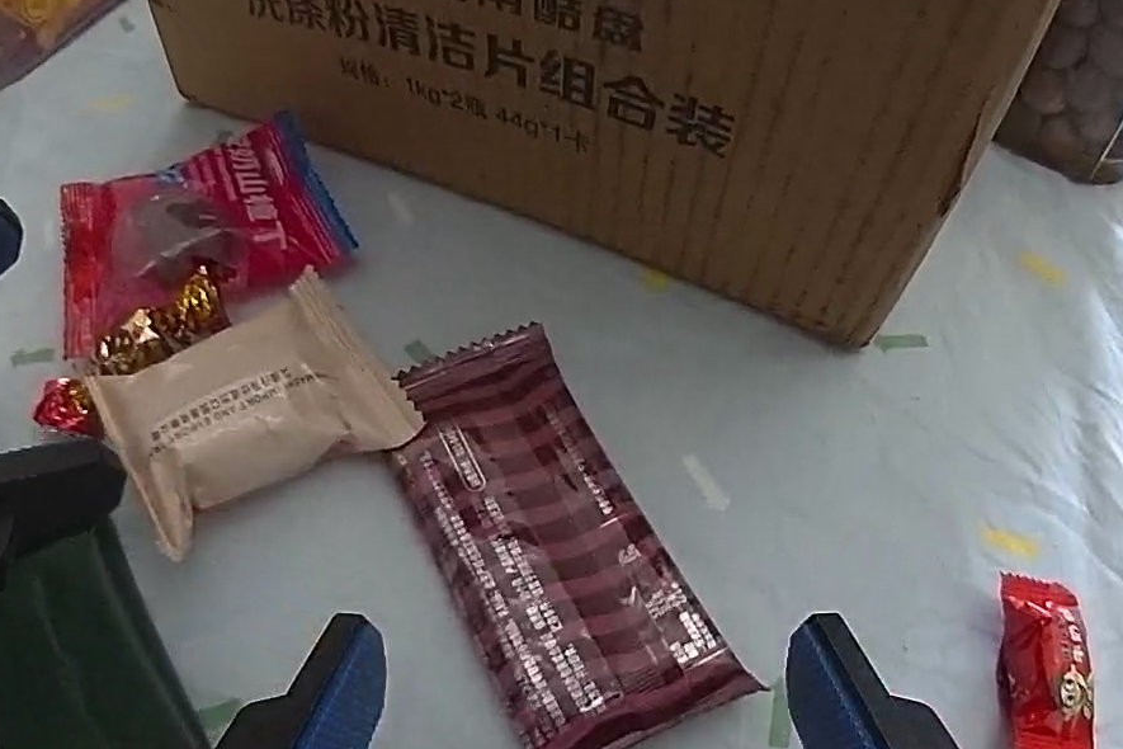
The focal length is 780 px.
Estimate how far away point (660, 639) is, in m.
0.144
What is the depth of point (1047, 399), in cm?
18.7
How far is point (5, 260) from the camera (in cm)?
12.3
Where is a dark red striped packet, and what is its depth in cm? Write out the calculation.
Pixel: (599, 649)
Opposite edges: (450, 592), (637, 505)
Apparent size = √((637 − 450)² + (592 − 505)²) = 206 px
Physical size ≈ 4.1 cm
Distance = focal length × physical size ÷ apparent size = 780 × 4.1 ÷ 206 = 15.5 cm
